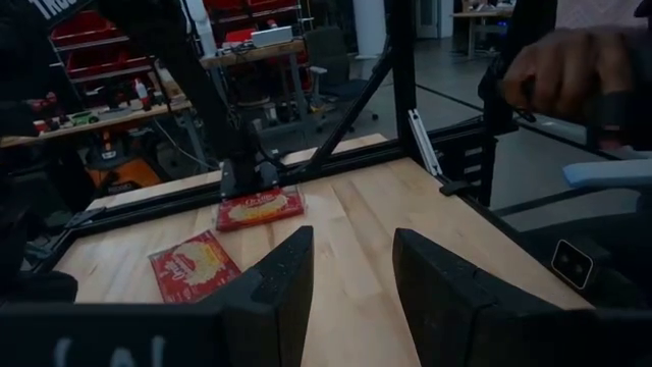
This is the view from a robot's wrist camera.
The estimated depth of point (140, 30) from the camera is 44 centimeters.
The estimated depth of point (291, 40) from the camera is 255 centimeters.
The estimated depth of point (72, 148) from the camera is 270 centimeters.
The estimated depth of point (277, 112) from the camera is 330 centimeters.
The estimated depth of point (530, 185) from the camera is 217 centimeters.
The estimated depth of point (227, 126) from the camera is 61 centimeters.
